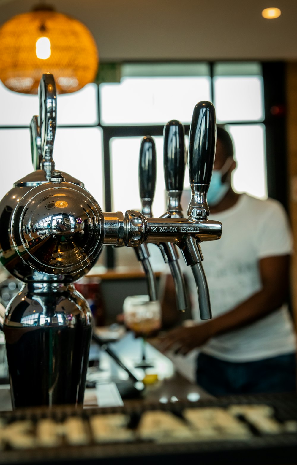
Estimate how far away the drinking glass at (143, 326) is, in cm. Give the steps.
Opposite edges: (141, 295), (141, 368)
Actual size ~ 25.4 cm
Size in the image = 368 - 295 = 73 px
Focal length ~ 510 px
Distance from the camera = focal length * actual size / size in the image = 510 * 25.4 / 73 = 177.5 cm
